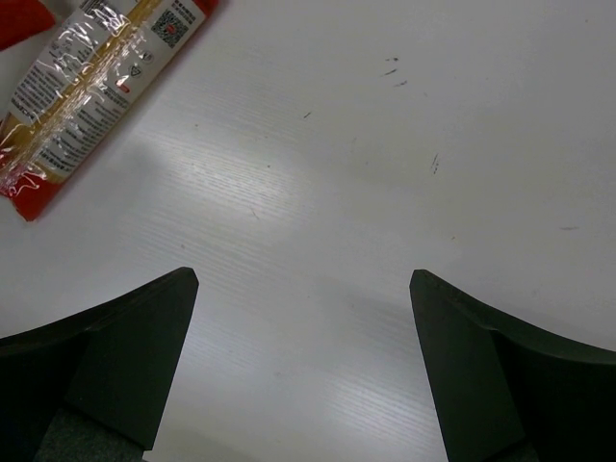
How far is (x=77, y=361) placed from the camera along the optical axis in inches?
3.16

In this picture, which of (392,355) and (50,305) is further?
(50,305)

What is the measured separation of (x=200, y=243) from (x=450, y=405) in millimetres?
276

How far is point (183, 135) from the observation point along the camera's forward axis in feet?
1.118

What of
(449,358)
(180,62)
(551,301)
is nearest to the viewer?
(449,358)

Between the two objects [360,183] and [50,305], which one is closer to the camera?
[360,183]

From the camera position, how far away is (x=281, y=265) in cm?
33.1

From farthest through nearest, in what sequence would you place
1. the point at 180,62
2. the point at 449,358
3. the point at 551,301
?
the point at 180,62 → the point at 551,301 → the point at 449,358

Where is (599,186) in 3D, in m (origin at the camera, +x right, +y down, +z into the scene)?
(0.232, -0.034, 0.306)

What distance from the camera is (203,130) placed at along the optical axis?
13.35 inches

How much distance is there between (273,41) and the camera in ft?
1.096

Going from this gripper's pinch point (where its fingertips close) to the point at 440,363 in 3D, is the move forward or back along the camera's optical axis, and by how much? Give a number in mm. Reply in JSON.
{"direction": "back", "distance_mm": 37}

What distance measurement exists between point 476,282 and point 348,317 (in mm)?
111

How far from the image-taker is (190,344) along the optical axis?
337 millimetres

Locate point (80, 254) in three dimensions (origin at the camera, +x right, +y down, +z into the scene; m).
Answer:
(-0.220, 0.025, 0.349)

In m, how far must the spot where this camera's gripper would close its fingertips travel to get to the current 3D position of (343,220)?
0.181

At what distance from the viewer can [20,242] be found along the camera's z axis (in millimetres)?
355

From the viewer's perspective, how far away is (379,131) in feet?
1.064

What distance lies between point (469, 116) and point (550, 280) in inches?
5.97

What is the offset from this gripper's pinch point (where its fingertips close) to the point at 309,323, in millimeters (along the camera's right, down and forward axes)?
(0, 64, 178)

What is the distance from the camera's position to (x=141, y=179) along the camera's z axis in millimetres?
344

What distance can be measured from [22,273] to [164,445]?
0.684 feet

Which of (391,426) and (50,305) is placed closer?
(391,426)

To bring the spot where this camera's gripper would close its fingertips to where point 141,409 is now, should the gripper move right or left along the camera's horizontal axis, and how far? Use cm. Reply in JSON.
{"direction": "left", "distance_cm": 4.4}

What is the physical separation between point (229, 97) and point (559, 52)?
0.929 ft

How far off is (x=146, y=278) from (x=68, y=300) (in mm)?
80

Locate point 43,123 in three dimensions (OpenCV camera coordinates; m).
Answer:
(-0.231, -0.089, 0.316)
